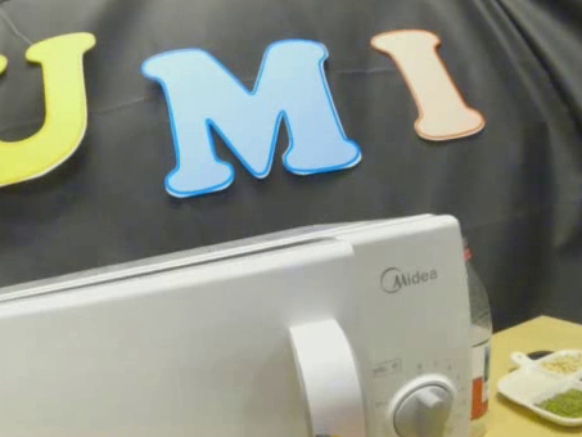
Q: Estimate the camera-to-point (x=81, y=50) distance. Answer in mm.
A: Depth: 647mm.
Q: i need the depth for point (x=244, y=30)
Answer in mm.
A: 745mm.
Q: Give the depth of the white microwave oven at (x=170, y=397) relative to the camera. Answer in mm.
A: 164mm, roughly.
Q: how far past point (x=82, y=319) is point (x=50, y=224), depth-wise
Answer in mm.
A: Approximately 415mm.
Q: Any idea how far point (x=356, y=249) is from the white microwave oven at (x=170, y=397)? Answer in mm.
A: Somewhere around 122mm.
